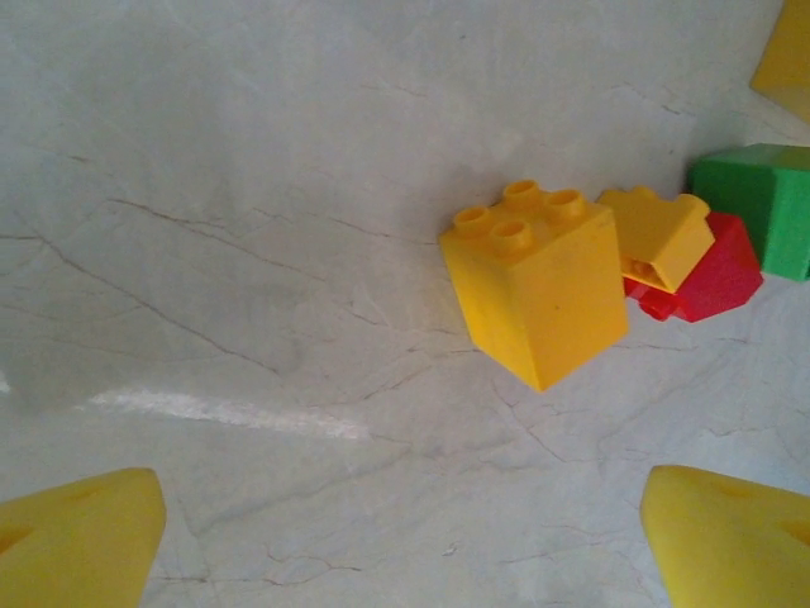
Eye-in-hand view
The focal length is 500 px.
Prompt: Would the yellow lego seen at (533, 259) survive a crop that discards the left half of the image?
Response: Yes

Prompt: Tapping the green lego seen at (757, 183) on its right edge sends it which way, toward the centre or away from the centre of the image?
Response: Toward the centre

Prompt: If the two vertical halves of the frame changed places, would the green lego seen at (757, 183) be found to the left of the centre line?
Response: Yes

Prompt: Is it true or false that the yellow lego seen at (533, 259) lies on the side of the red lego seen at (727, 278) opposite the right?
Response: True

Prompt: With y measured upward from the image's bottom edge, which of the green lego seen at (757, 183) or the red lego seen at (727, 278) comes first when sorting by y ascending?
Response: The red lego

Prompt: Which vertical edge of the frame is the closest one to the red lego seen at (727, 278), right or left?
Response: Right

